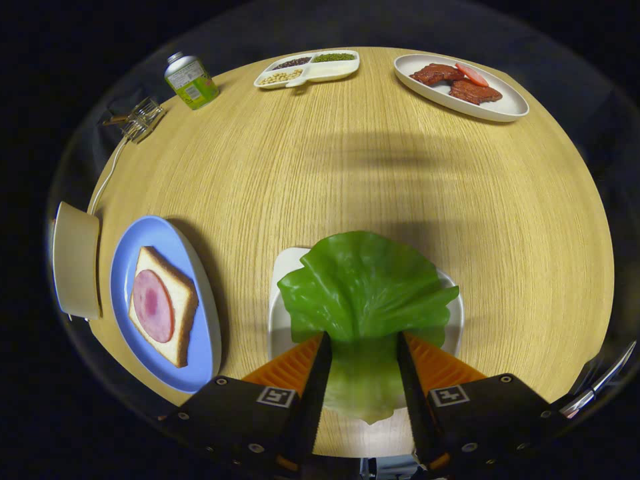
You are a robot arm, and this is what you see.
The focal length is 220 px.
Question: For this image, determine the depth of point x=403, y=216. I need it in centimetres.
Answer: 16.2

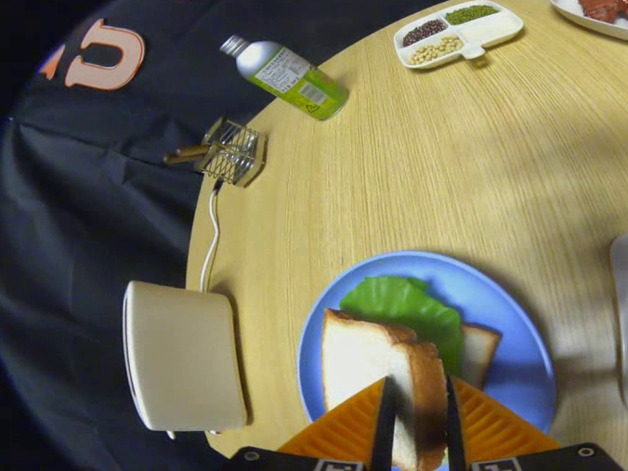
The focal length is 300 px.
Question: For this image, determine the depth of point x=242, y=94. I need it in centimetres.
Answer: 75.9

